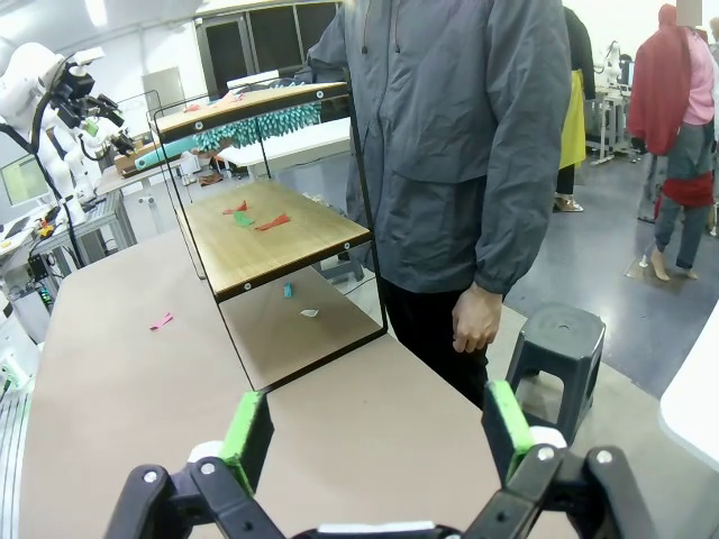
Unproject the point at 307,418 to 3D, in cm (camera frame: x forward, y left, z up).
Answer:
(46.1, 6.2, -16.6)

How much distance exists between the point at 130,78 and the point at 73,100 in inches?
220.09

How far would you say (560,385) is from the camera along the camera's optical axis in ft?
4.363

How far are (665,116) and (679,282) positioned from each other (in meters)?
0.868

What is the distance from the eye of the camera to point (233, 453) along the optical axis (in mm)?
106

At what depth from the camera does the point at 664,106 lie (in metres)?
1.379

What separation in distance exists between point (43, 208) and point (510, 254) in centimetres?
326.1

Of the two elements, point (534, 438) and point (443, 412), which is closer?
point (534, 438)

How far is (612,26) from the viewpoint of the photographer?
328.6 centimetres

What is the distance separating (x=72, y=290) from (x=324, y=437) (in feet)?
2.825

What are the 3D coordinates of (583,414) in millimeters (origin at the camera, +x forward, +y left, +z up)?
(1158, -750, -453)

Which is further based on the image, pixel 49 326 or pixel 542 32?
pixel 49 326

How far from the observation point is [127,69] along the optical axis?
4.648 m

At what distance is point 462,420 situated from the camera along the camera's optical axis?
0.424 meters

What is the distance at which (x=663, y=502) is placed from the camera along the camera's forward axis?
2.671 feet

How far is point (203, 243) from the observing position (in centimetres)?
55.3

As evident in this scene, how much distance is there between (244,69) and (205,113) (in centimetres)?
661.8

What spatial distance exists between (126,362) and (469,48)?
0.731 m

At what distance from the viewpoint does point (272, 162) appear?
180.2 cm

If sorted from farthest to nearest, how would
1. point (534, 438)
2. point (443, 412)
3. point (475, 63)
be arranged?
point (475, 63) → point (443, 412) → point (534, 438)

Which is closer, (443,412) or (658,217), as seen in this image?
(443,412)

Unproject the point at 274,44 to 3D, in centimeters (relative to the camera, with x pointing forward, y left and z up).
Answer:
(588.6, 142.1, 394.5)

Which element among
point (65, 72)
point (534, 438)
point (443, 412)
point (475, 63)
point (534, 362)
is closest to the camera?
point (534, 438)
